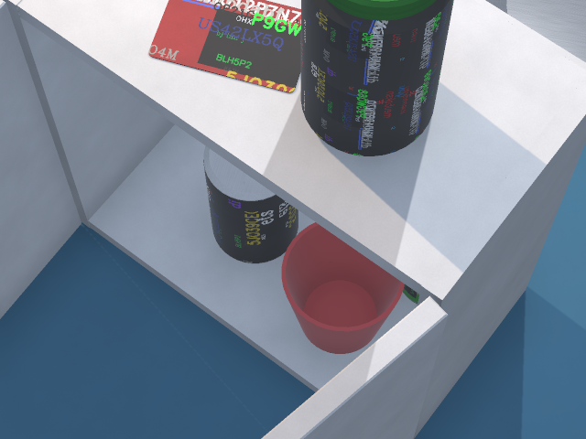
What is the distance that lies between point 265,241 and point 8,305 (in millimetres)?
203

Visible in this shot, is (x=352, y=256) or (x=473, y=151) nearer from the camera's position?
(x=473, y=151)

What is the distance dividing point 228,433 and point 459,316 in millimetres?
265

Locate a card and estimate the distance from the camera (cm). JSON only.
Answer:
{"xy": [233, 39], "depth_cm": 80.3}

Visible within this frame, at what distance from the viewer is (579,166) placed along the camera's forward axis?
3.688 feet

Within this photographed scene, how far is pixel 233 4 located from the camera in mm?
812

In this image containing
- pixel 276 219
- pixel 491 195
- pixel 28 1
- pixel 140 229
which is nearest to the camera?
pixel 491 195

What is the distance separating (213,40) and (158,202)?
314mm

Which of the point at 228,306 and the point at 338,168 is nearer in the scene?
the point at 338,168

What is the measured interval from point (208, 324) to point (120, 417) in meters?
0.096

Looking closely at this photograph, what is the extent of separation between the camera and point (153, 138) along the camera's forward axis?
43.51 inches

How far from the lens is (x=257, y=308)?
1.062 metres

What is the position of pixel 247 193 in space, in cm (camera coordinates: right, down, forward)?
(-3.1, -1.8, 96.6)

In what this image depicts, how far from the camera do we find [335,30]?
662 millimetres

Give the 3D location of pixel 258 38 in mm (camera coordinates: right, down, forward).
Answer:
(-19, -102, 803)

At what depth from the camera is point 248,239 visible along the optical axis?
1.030 m

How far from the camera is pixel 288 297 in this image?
3.193 feet

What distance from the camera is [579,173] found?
1.122 m
